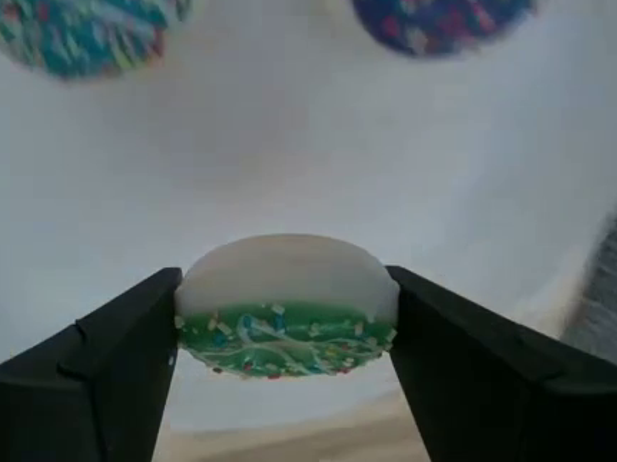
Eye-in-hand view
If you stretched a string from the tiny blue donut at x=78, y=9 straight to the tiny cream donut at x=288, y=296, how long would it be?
As the crow flies, the tiny blue donut at x=78, y=9 to the tiny cream donut at x=288, y=296 is 6.3 cm.

